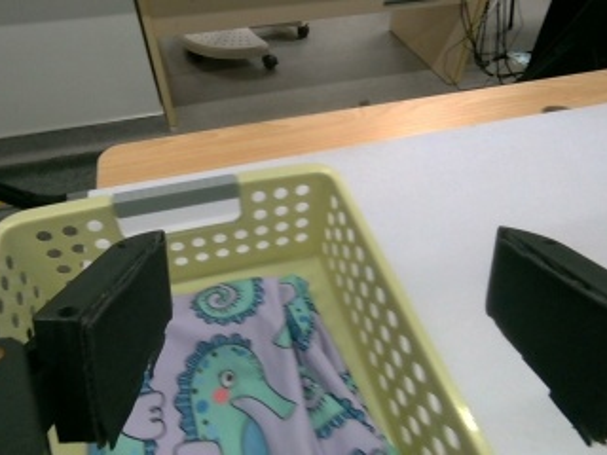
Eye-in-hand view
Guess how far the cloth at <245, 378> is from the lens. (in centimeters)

Estimated at 22.2 centimeters.

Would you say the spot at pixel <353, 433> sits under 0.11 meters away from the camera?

no

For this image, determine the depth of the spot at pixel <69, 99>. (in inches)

It's roughly 49.2 inches from the lens.

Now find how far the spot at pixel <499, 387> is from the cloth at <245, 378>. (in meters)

They're about 0.162 meters apart.

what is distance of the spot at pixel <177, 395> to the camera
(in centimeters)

It's about 21.3 centimeters away.

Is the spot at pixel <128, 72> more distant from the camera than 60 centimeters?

yes

